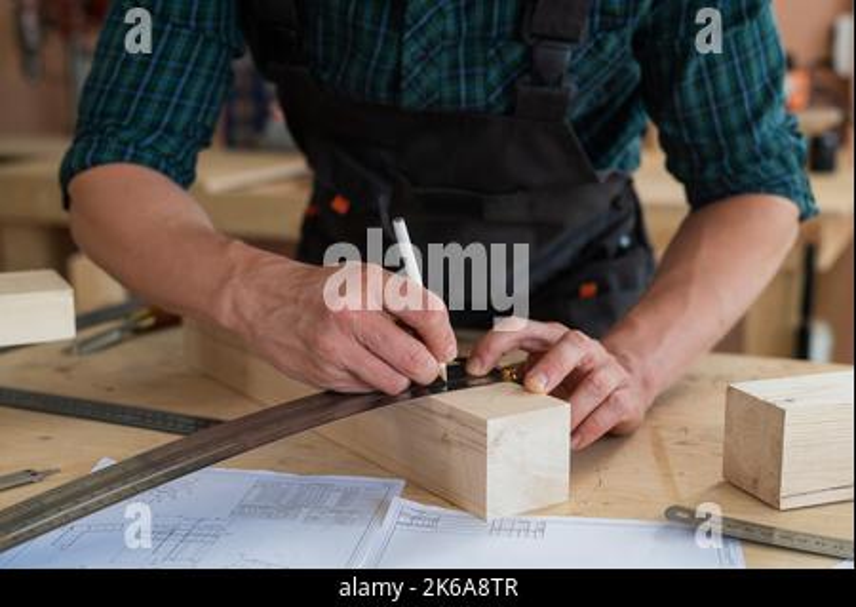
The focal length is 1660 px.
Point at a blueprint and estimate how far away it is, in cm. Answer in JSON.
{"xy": [537, 545], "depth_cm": 121.5}
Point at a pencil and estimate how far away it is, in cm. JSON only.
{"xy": [411, 269], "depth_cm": 135.6}
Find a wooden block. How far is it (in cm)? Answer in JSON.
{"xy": [428, 432], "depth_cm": 130.6}
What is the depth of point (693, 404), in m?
1.512
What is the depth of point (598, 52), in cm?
160.9
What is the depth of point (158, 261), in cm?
146.9
